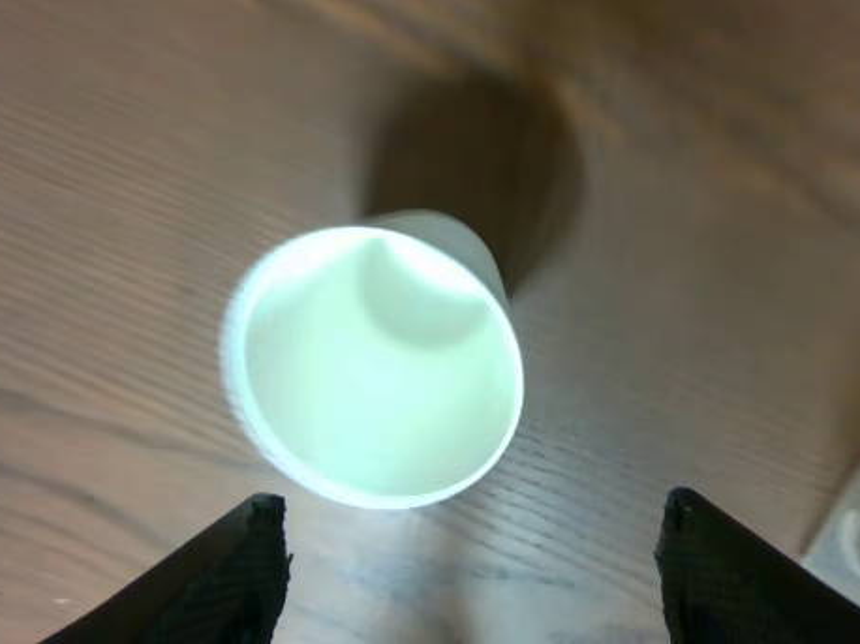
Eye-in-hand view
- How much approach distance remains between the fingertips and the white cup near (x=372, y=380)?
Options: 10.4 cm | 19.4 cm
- 10.4 cm
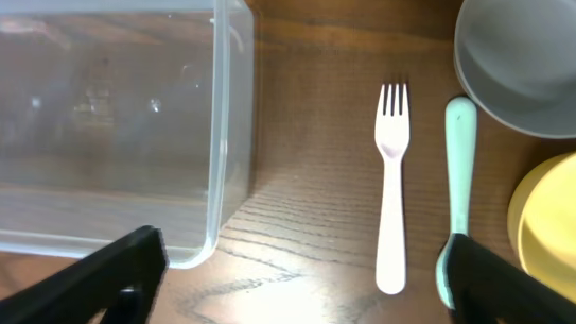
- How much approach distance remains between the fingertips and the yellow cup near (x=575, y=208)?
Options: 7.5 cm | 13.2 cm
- 13.2 cm
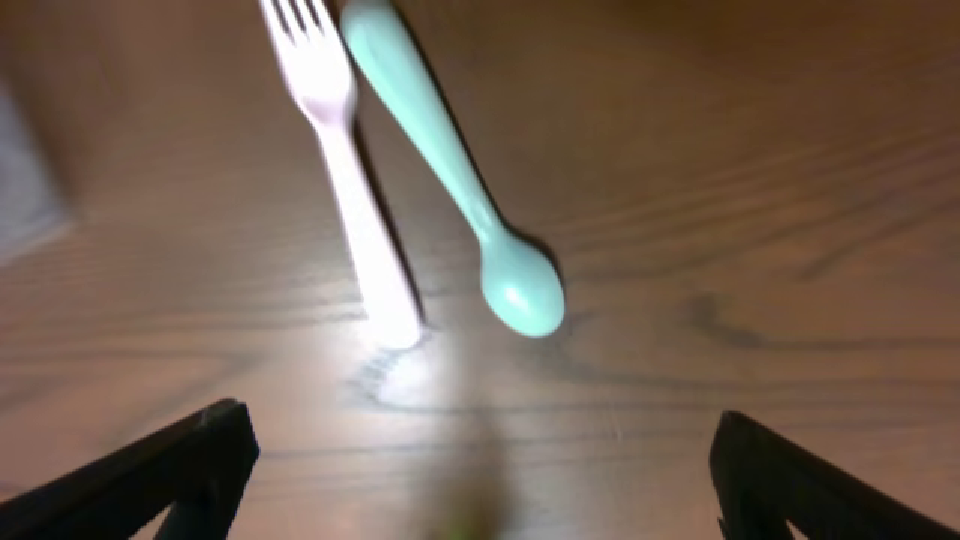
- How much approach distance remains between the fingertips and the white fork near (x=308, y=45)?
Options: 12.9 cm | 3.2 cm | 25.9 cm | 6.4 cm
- 12.9 cm
